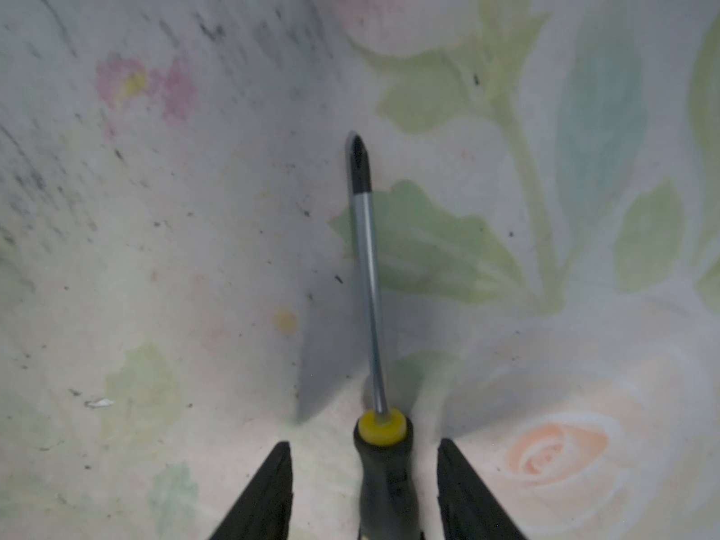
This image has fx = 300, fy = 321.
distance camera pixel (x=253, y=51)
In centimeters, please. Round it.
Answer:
Approximately 8 cm.
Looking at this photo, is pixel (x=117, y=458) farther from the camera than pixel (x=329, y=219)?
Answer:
yes
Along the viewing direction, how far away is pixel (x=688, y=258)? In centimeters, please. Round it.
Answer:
Its depth is about 8 cm.
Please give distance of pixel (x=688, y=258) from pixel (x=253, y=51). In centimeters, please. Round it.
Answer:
About 12 cm.
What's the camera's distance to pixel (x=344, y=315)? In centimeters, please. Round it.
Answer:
It's about 9 cm away.
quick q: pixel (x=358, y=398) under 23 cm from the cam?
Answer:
yes
